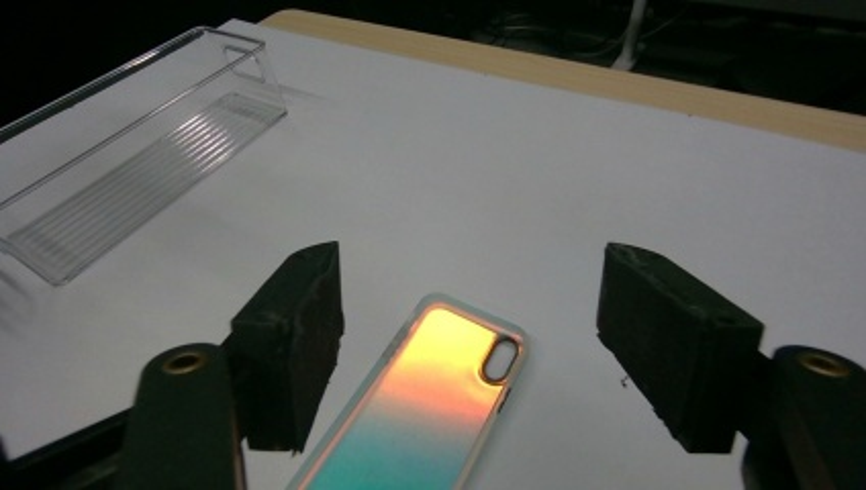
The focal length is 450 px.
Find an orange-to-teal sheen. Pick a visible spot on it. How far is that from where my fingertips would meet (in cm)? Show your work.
Where the fingertips would meet: pixel (467, 270), depth ≈ 11.2 cm
Orange-to-teal sheen: pixel (429, 399), depth ≈ 24.9 cm
Forward = object depth - fingertip depth = 24.9 - 11.2 = 13.7 cm
Right of the fingertips ≈ -1.0 cm
Down from the fingertips ≈ 8.1 cm
Straight-line distance = √(forward² + right² + down²) = √(13.7² + (-1.0)² + 8.1²) = 15.9 cm
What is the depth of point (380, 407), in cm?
24.9
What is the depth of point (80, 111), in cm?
49.3
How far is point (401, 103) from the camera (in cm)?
44.9
